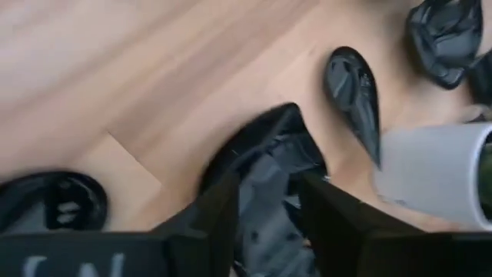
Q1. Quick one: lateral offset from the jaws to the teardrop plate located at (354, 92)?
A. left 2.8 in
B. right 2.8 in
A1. B

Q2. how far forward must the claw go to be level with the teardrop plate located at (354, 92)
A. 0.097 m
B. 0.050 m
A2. A

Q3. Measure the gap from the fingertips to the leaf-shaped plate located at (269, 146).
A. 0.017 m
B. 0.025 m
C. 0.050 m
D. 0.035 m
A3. D

